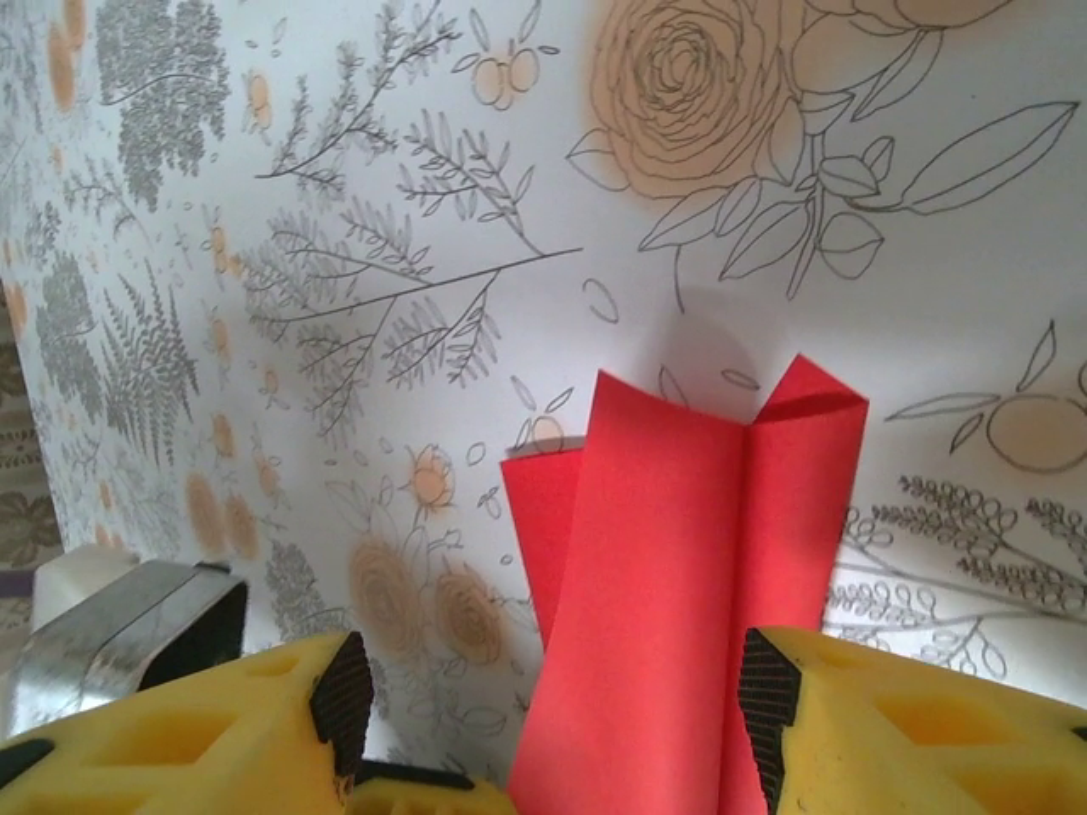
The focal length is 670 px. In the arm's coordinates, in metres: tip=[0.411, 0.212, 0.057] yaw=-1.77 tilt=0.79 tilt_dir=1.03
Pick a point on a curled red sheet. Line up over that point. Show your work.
Curled red sheet: at (681, 533)
Spot straight below the gripper: (683, 580)
Error right in the picture ≈ -0.001 m
Error up in the picture ≈ 0.009 m
Picture right, in the arm's axes = (cos(yaw), sin(yaw)) = (cos(-1.77), sin(-1.77)) = (-0.198, -0.980)
Picture up, in the arm's axes = (-sin(yaw), cos(yaw)) = (0.980, -0.198)
Move = error right · picture right + error up · picture up = -0.001 · (-0.198, -0.980) + 0.009 · (0.980, -0.198) = (0.009, -0.001) m
New position = tip + move = (0.411, 0.212) + (0.009, -0.001) = (0.420, 0.211) m
Distance to move = √(0.009² + (-0.001)²) = 0.009 m
Lined up already (within 0.02 m)? 0.009 < 0.02, so yes
